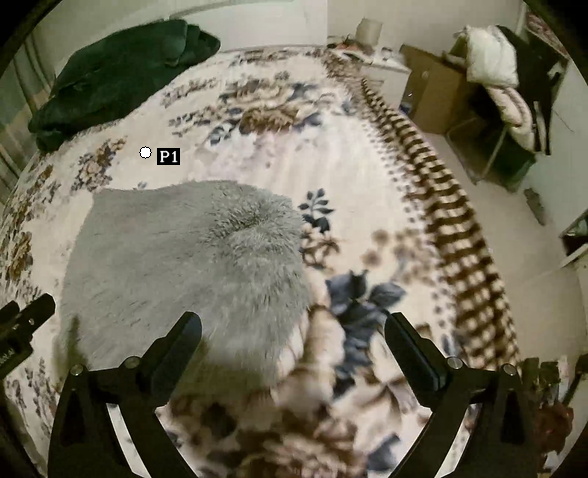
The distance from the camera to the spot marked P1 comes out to 47.4 centimeters.
